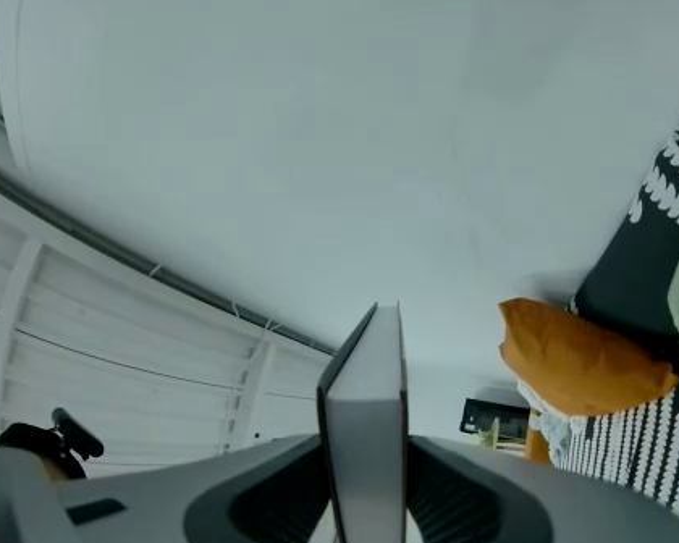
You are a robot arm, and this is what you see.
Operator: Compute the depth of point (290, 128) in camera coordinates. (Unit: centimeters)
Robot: Around 39.6 cm.
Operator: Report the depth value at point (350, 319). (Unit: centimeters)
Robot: Somewhere near 141.4 cm.
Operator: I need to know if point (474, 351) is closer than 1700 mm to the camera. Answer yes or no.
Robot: Yes.
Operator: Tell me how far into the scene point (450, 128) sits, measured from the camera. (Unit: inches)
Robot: Approximately 12.3 in.
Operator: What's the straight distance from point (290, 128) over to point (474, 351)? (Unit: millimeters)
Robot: Best guess: 1494 mm.
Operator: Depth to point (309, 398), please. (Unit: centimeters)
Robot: 268.8 cm.
